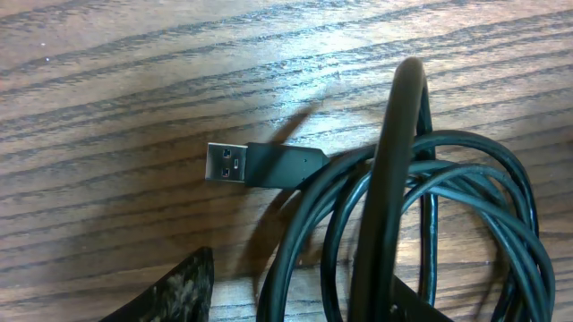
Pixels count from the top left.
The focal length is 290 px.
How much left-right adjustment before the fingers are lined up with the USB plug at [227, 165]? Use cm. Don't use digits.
two centimetres left
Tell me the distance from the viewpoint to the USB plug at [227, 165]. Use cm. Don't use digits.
ten centimetres
